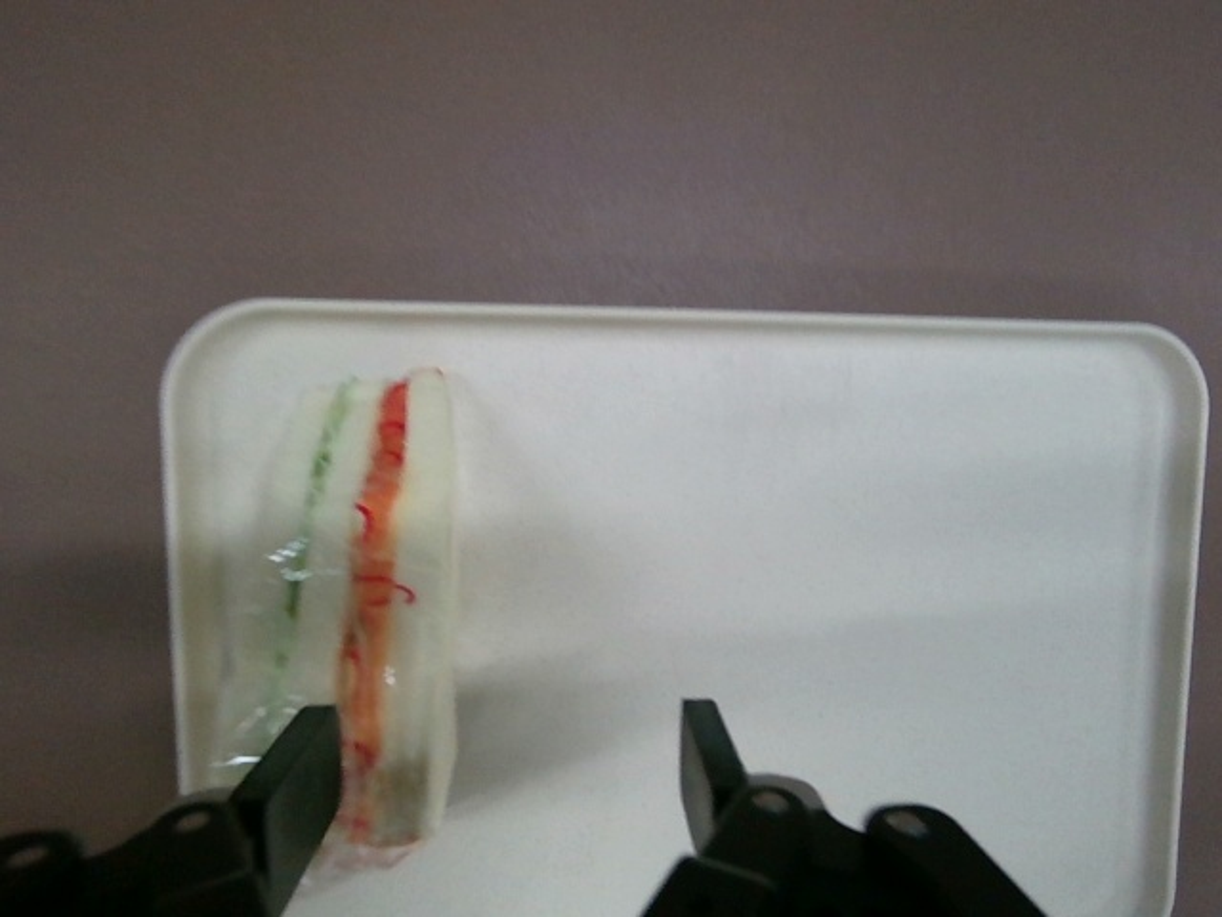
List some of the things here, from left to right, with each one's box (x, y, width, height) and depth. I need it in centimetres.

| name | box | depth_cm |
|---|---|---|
| white plastic tray | [162, 302, 1045, 615] | 28.6 |
| wrapped sandwich | [216, 369, 240, 479] | 19.3 |

